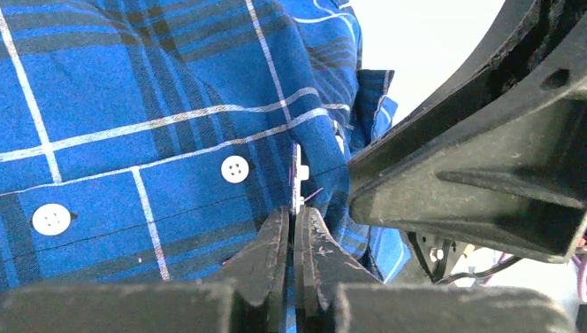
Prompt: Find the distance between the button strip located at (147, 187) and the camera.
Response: Around 17.7 cm.

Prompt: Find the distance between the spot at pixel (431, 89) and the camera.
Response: Around 42.3 cm.

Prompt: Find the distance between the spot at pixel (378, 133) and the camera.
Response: Around 28.2 cm.

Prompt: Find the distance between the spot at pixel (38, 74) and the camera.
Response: Around 15.3 cm.

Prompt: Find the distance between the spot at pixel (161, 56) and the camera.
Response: Around 18.1 cm.

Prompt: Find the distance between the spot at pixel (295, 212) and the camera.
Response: Around 13.2 cm.

